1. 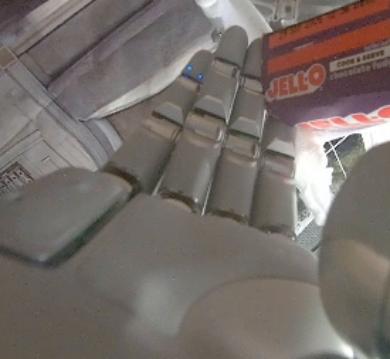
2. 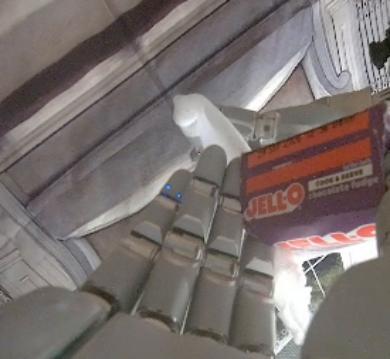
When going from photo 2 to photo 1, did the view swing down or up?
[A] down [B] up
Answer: [A] down
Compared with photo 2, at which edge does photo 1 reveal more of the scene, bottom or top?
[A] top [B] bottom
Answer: [B] bottom
